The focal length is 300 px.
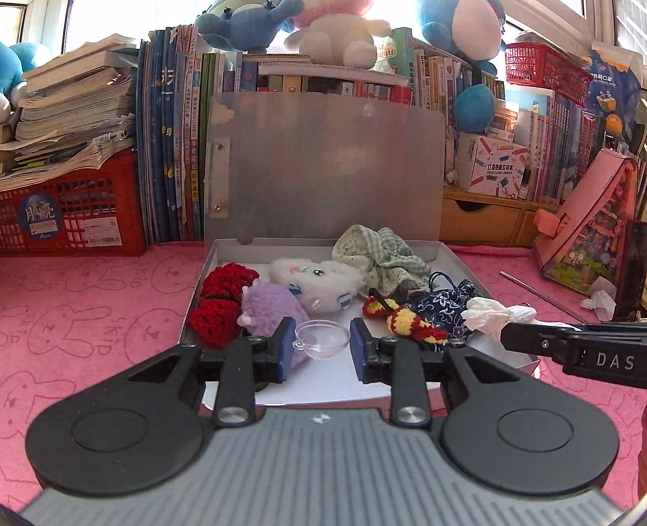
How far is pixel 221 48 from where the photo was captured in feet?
1.135

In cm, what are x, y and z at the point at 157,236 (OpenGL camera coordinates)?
(-23.2, 2.4, -37.8)

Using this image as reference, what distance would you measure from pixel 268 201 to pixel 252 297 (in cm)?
17.7

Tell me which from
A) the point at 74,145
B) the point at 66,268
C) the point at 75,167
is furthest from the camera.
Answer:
the point at 66,268

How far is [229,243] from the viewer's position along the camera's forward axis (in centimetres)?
35.5

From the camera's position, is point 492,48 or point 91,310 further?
point 492,48

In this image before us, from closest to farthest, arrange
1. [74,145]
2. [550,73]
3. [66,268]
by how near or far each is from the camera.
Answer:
[74,145] < [66,268] < [550,73]

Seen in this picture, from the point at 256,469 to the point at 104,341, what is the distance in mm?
269

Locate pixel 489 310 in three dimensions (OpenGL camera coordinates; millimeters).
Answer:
(118, -40, -188)

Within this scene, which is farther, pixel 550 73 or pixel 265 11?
pixel 550 73

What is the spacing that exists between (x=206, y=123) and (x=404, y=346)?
35.8 cm

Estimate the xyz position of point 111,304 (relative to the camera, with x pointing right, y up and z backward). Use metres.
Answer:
(-0.232, -0.055, -0.270)

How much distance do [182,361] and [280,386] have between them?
0.157m

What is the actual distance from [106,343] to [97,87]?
0.294m

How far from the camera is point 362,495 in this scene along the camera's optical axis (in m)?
0.038

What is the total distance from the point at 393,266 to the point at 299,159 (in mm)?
176

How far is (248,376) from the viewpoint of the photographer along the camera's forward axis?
0.254ft

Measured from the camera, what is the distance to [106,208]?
0.327 m

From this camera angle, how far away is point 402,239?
1.325ft

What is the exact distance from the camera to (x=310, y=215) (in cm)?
38.7

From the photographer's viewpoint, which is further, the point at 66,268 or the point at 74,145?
the point at 66,268

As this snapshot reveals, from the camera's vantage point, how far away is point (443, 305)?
0.896ft

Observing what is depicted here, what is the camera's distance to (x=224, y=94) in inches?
12.94
